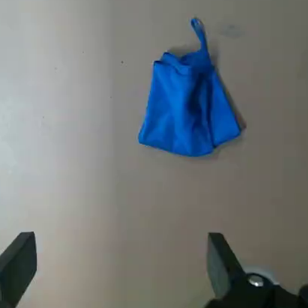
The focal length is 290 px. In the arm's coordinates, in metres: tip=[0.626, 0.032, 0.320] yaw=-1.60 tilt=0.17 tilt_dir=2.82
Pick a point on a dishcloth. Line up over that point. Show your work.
Dishcloth: pixel (187, 106)
Where the gripper would land: (144, 114)
Error right in the picture: about 0.065 m
Error up in the picture: about 0.016 m
Picture right, in the arm's axes = (cos(yaw), sin(yaw)) = (cos(-1.60), sin(-1.60)) = (-0.029, -1.000)
Picture up, in the arm's axes = (-sin(yaw), cos(yaw)) = (1.000, -0.029)
Move = error right * picture right + error up * picture up = 0.065 * (-0.029, -1.000) + 0.016 * (1.000, -0.029) = (0.014, -0.065) m
Goal = tip + move = (0.626, 0.032) + (0.014, -0.065) = (0.640, -0.033) m
Distance to move = sqrt(0.014^2 + (-0.065)^2) = 0.066 m
Already lined up (within 0.02 m)? 0.066 >= 0.02, so no
